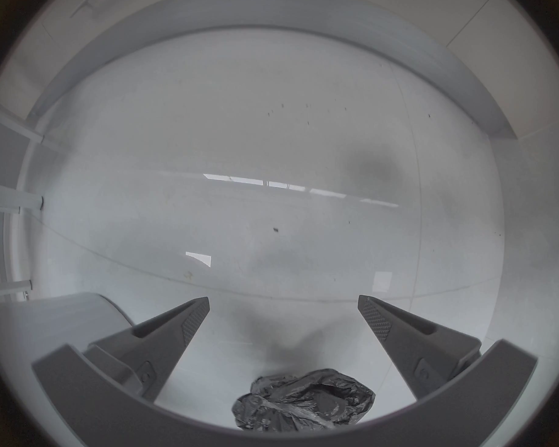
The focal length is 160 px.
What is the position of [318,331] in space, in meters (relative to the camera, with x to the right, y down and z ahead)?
(0.044, 0.122, 0.155)

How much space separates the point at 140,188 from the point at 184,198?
0.07m

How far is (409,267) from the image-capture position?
16.8 centimetres

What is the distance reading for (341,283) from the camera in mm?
158

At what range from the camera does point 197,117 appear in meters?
0.15

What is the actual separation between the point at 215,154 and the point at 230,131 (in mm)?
32

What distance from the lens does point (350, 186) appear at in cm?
16.2

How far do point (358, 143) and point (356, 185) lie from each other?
54mm

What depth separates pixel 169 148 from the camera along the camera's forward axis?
0.488ft

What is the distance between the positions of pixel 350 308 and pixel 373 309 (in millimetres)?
102

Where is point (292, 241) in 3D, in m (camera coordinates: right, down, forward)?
(0.012, 0.018, 0.154)

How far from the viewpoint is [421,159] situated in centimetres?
17.5

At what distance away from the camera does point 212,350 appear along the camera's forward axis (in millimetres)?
140

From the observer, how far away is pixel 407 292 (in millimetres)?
165

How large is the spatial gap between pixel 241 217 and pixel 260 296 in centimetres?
8.1

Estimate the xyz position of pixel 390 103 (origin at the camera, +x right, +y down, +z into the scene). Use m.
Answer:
(0.176, -0.190, 0.178)

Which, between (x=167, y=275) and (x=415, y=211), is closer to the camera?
(x=167, y=275)

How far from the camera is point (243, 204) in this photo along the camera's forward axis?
15.1 centimetres

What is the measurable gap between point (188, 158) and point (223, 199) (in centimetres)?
6.4
